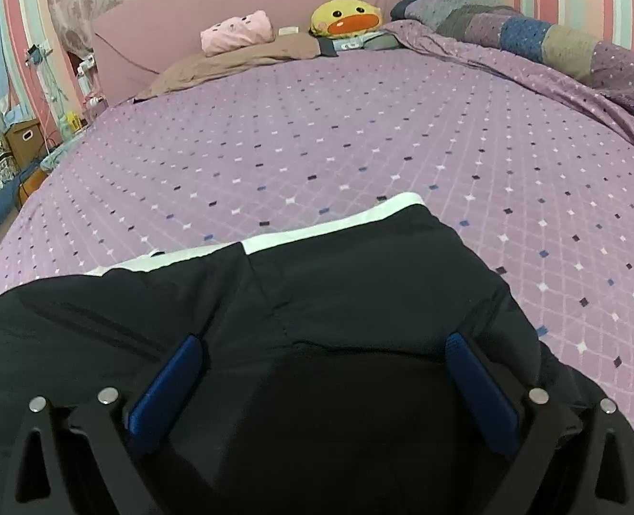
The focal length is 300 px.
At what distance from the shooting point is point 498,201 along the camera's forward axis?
0.724ft

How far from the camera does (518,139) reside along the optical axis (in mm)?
298

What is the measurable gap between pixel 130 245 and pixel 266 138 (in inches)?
8.63

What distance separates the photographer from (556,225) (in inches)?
7.55

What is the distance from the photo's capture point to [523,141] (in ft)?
0.963

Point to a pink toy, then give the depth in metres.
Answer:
(237, 32), 0.876 metres

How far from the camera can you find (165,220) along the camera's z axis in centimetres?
26.6

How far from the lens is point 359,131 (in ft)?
1.122

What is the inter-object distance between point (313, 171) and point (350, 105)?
0.208 meters

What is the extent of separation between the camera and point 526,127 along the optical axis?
0.324 metres

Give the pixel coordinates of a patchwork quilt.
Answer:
(560, 44)

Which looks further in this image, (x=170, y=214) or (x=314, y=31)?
(x=314, y=31)

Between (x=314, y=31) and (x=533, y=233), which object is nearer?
(x=533, y=233)

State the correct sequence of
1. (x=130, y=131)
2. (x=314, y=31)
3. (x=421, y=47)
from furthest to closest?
(x=314, y=31) > (x=421, y=47) > (x=130, y=131)

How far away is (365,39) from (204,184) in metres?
0.989

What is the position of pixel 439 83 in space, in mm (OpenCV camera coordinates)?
(246, -349, 483)

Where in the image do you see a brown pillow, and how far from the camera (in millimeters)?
(244, 59), 840 millimeters

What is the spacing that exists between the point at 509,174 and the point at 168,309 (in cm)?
31.4

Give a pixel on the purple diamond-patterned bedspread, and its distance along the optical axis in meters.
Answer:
(369,126), 0.349 meters

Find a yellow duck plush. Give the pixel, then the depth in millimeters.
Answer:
(347, 20), 883 millimeters

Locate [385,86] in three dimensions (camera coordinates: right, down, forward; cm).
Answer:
(12.9, -32.2, 48.0)

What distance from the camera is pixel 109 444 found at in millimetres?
49
